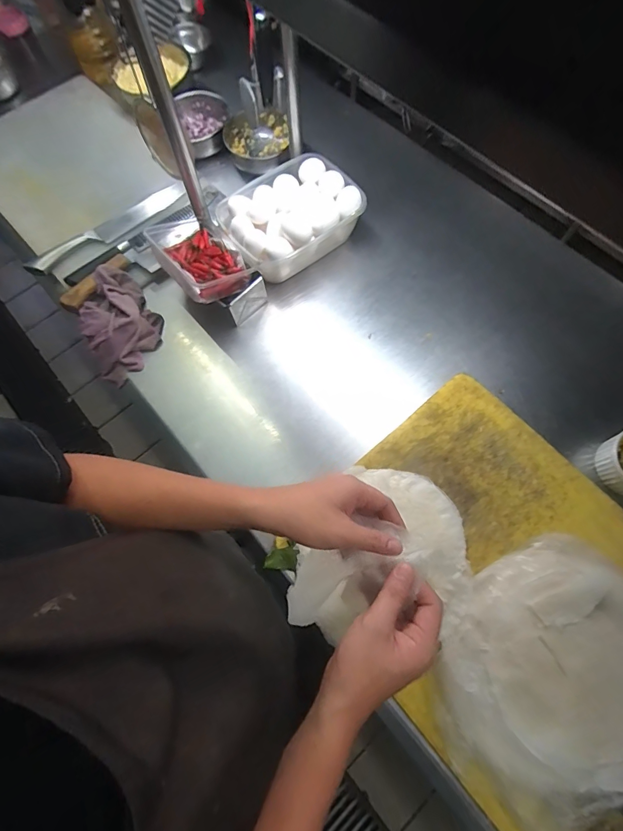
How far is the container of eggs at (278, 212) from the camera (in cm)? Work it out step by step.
Opposite edges: (240, 254), (352, 179)
Real span across the view ≈ 24.1 cm
Span in the image = √((352 - 240)² + (254 - 179)²) = 135 px
Focal length ≈ 390 px
Depth = focal length · real span / span in the image = 390 · 24.1 / 135 = 69.6 cm
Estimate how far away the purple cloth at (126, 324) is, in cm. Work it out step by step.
Opposite edges: (96, 268), (156, 350)
Real span across the view ≈ 17.0 cm
Span in the image = √((156 - 96)² + (350 - 268)²) = 102 px
Depth = focal length · real span / span in the image = 390 · 17.0 / 102 = 65.0 cm
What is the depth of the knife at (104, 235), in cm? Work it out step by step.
Opposite edges: (34, 274), (185, 192)
Real span across the view ≈ 32.5 cm
Span in the image = √((185 - 34)² + (274 - 192)²) = 172 px
Depth = focal length · real span / span in the image = 390 · 32.5 / 172 = 73.7 cm
